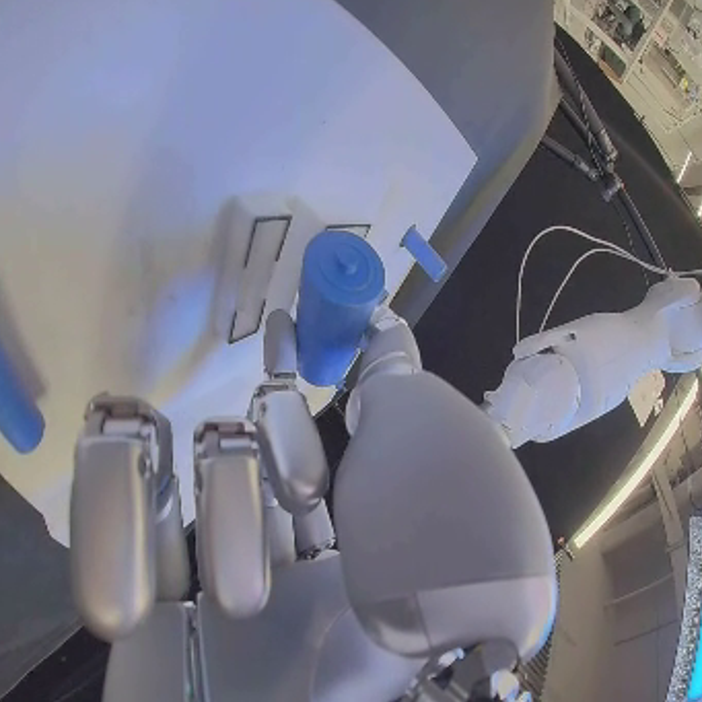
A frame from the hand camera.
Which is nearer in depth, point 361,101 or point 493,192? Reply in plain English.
Between point 361,101 and point 493,192, the one more in the foreground is point 361,101.
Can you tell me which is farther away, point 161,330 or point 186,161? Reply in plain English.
Of point 161,330 and point 186,161, the one farther from the camera is point 161,330.
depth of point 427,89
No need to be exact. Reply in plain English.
Along the camera's viewing axis, point 427,89 is 13 centimeters out.
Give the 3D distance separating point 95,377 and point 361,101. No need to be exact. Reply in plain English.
The real-world distance between point 95,377 and point 361,101 is approximately 14 centimeters.
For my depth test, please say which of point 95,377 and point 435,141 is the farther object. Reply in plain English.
Seen from the camera, of point 95,377 and point 435,141 the further one is point 435,141.
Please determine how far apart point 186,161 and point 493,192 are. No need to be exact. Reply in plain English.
Point 493,192 lies at a distance from point 186,161 of about 53 centimeters.
